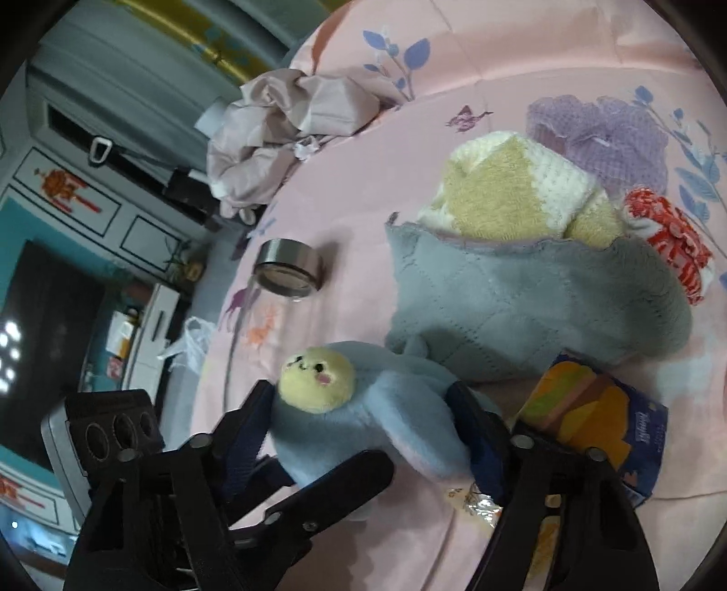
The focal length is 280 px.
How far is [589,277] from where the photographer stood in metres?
0.085

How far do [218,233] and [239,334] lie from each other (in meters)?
2.167

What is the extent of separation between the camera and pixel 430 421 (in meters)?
0.087

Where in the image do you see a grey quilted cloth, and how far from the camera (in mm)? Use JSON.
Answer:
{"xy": [522, 309], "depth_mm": 116}

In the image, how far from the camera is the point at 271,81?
1.030 feet

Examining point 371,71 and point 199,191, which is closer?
point 371,71

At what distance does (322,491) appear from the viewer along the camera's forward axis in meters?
0.083

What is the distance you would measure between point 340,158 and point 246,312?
9.81 inches

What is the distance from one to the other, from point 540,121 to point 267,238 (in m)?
0.364

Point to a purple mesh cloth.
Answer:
(600, 136)

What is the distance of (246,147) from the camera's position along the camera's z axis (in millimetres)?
396

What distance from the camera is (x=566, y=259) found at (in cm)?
8.8

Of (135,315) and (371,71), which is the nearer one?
(371,71)

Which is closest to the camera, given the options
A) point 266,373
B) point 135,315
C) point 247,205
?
point 266,373

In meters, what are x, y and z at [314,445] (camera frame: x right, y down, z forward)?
(-0.018, 0.052, 0.099)

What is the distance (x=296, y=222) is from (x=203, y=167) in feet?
4.312

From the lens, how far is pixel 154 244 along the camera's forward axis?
1.732 meters

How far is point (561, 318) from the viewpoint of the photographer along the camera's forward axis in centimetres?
10.3

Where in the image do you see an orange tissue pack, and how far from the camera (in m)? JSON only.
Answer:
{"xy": [590, 414], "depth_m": 0.074}

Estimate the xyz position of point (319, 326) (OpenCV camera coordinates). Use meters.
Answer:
(-0.038, 0.014, 0.248)
